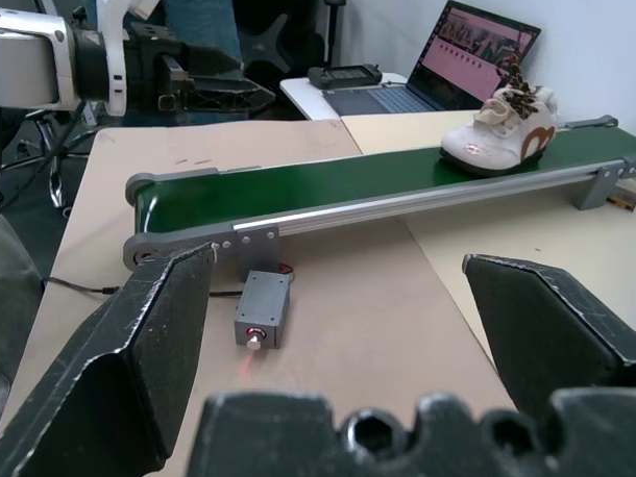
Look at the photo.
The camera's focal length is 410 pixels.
Q: distance between the spot at (248, 85) and the spot at (457, 245)?
[a] 176 mm
[b] 293 mm
-> b
Which lies at a shorter distance from the camera: the spot at (518, 53) or the spot at (248, 85)?
[a] the spot at (248, 85)
[b] the spot at (518, 53)
-> a
checking depth order, the spot at (457, 245) or the spot at (360, 98) nearer the camera?
[a] the spot at (360, 98)
[b] the spot at (457, 245)
-> b
Tell me if the spot at (283, 325) is nearer to the camera than 230 mm.
[a] No
[b] Yes
-> a
If you stretched a string from the spot at (283, 325) straight to the spot at (269, 363), how long would it be?
[a] 54 mm
[b] 35 mm
[c] 15 mm
[d] 23 mm
-> b
How far away does the spot at (419, 292) sit from the point where this was shot?
[a] 283 mm
[b] 419 mm
[c] 621 mm
-> b
Estimate depth: the spot at (269, 363).
[a] 695 mm
[b] 341 mm
[c] 487 mm
[d] 991 mm
-> b
